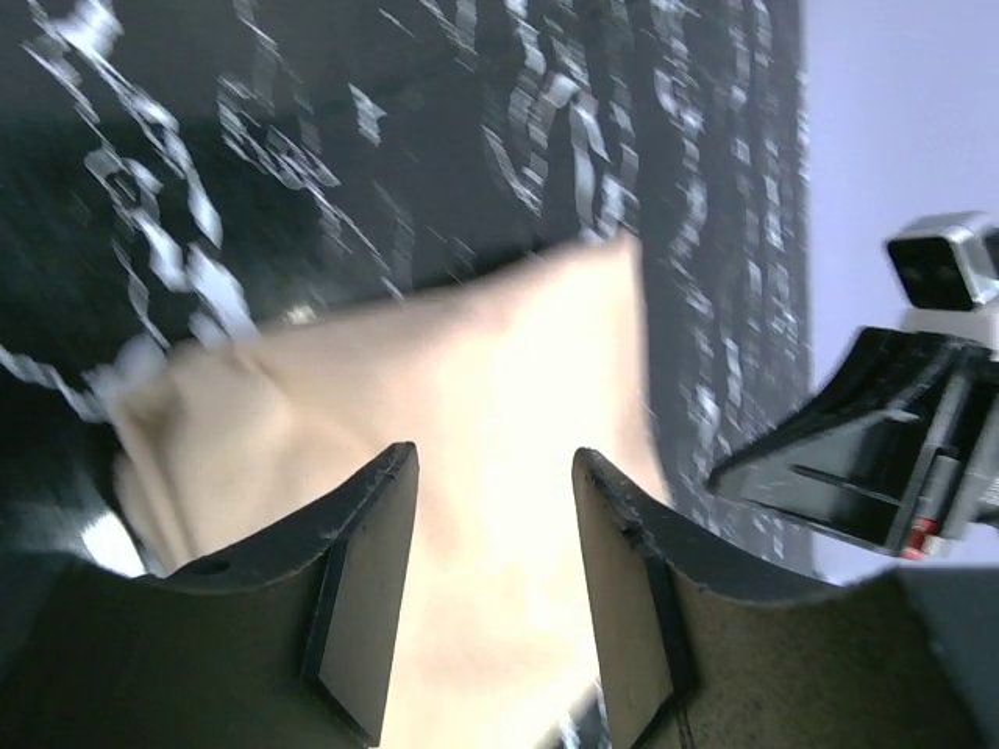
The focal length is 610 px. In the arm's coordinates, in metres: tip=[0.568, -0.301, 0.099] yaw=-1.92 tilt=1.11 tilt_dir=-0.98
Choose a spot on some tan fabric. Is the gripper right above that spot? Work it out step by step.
Tan fabric: at (508, 370)
Going straight down, the gripper lands at: (356, 435)
Error right in the picture: about 0.062 m
Error up in the picture: about 0.018 m
Picture right, in the arm's axes = (cos(yaw), sin(yaw)) = (cos(-1.92), sin(-1.92)) = (-0.342, -0.940)
Picture up, in the arm's axes = (-sin(yaw), cos(yaw)) = (0.940, -0.342)
Move = error right * picture right + error up * picture up = 0.062 * (-0.342, -0.940) + 0.018 * (0.940, -0.342) = (-0.004, -0.064) m
Target = tip + move = (0.568, -0.301) + (-0.004, -0.064) = (0.564, -0.365) m
Distance to move = sqrt((-0.004)^2 + (-0.064)^2) = 0.064 m
Lined up (within 0.02 m)? 0.064 >= 0.02, so no
